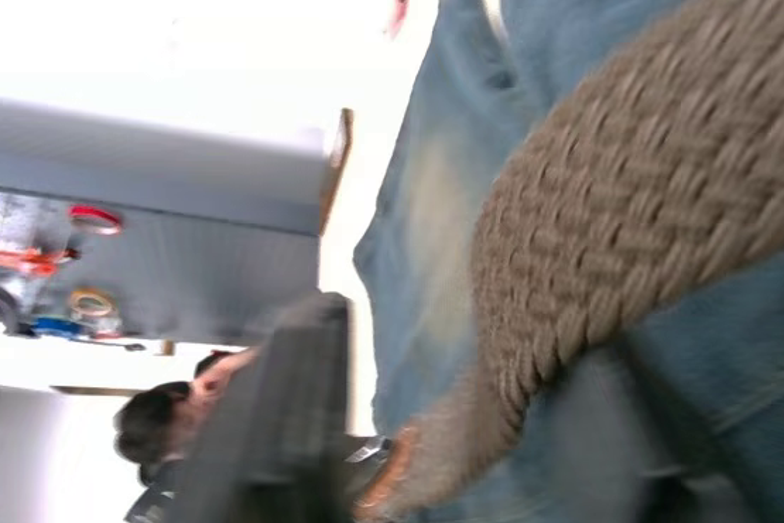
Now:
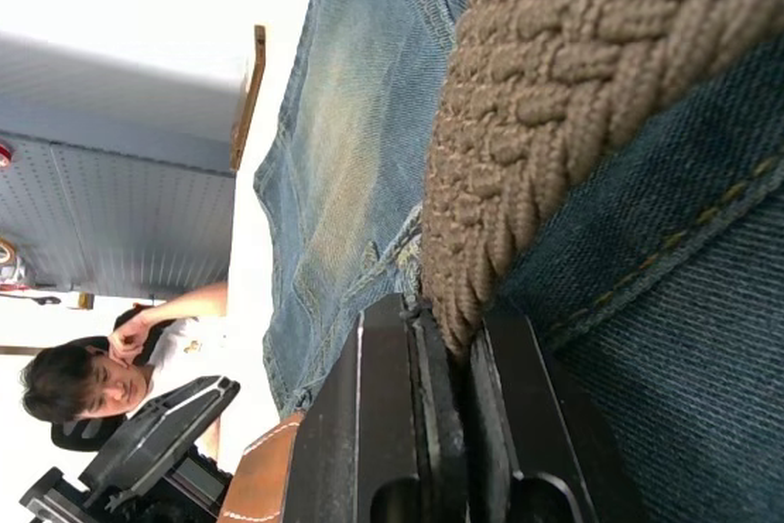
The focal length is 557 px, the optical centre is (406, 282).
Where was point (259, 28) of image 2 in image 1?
[347, 111]
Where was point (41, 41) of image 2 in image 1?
[153, 124]
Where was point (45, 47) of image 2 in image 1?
[156, 128]
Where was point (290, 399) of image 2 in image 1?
hidden
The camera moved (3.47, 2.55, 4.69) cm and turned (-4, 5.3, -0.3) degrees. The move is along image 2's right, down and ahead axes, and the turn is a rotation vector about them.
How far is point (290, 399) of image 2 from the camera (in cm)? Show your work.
In image 1: hidden, so can't triangulate
Depth by eye: about 34.8 cm
